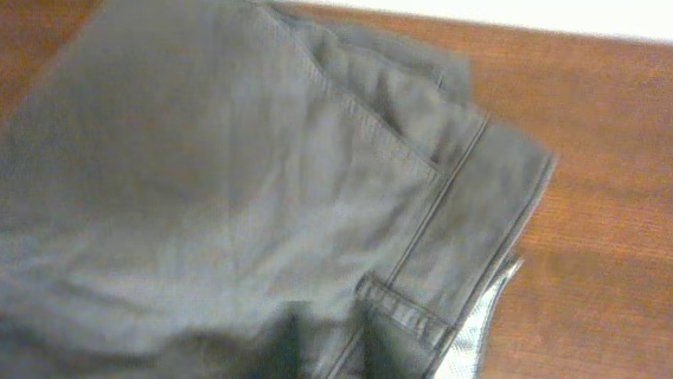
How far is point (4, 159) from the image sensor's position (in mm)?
229

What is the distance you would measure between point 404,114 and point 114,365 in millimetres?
213

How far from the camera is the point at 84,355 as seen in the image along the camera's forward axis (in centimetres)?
20.2

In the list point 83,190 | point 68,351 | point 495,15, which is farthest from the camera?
point 495,15

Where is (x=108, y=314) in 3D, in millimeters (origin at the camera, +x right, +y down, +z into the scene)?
(-122, 67, 205)

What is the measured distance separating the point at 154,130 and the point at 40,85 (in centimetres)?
8.4

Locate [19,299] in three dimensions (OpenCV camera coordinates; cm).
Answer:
(-17.4, 6.0, 20.8)

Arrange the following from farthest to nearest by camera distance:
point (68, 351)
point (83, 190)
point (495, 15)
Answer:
point (495, 15) > point (83, 190) > point (68, 351)

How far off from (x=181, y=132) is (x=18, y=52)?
0.421 feet

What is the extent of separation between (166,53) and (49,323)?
0.172 metres

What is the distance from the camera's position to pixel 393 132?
23.2 cm

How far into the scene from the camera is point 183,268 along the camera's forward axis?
0.209 m

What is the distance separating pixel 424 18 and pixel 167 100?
17.6cm

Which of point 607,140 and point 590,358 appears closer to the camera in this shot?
point 590,358

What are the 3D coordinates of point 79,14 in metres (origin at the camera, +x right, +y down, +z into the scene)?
(-0.174, -0.118, 0.255)

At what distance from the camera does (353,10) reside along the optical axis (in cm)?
25.6

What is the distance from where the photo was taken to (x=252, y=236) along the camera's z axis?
0.215m

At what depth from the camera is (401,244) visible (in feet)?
0.705

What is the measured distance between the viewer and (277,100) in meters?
0.237

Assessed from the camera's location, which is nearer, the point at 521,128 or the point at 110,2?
the point at 521,128

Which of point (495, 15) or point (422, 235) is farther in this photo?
point (495, 15)

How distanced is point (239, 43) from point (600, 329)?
10.66 inches

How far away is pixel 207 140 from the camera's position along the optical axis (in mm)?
231
